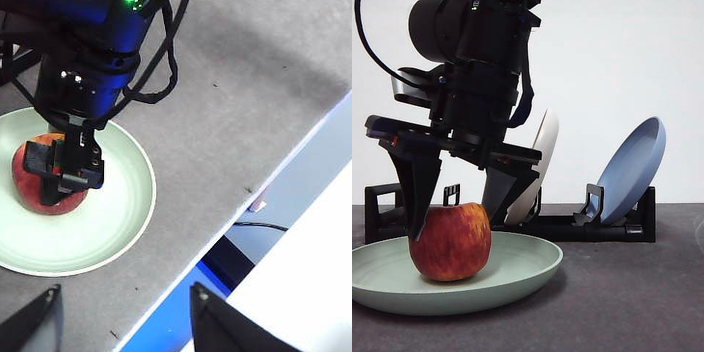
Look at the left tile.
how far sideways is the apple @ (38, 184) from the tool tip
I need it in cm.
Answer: About 7.9 cm to the left, I think.
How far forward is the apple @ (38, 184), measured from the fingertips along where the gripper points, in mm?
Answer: 260 mm forward.
